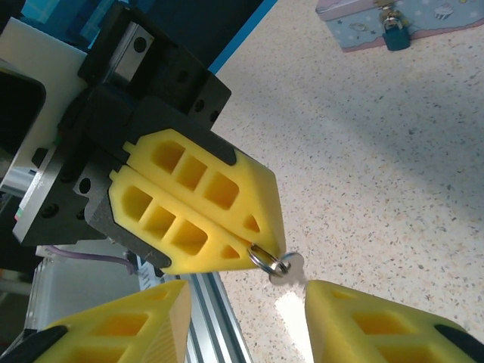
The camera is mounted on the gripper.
**Question:** Sorting detections by x ascending, would the pale blue cartoon tin seen at (353, 23) come after or before an object sitting exactly at the image centre?
1: before
2: after
**Answer:** 2

**Question:** If a hook dragged the pale blue cartoon tin seen at (353, 23) horizontally until it reached the nearer side edge of the picture, would it move right or left?
1: left
2: right
**Answer:** 2

**Question:** If the padlock seen at (395, 35) were slid straight up to the top edge of the photo, would it still be in the left half?
1: no
2: yes
**Answer:** 1

